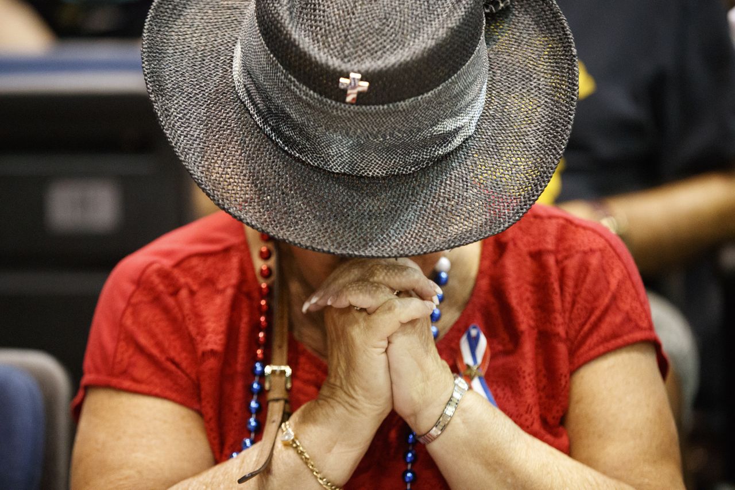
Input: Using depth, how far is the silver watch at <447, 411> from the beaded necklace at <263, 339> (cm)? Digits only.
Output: 17.1
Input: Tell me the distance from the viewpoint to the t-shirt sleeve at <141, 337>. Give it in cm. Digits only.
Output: 102.9
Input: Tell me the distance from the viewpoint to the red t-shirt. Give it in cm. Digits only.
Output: 104.5
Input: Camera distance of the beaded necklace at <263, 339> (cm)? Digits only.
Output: 104.3
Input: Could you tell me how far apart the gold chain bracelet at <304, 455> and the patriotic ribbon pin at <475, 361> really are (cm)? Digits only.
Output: 16.1
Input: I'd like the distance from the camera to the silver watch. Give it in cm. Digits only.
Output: 96.5
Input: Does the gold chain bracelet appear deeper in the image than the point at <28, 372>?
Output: No
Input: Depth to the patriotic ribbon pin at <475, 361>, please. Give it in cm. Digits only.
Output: 102.8
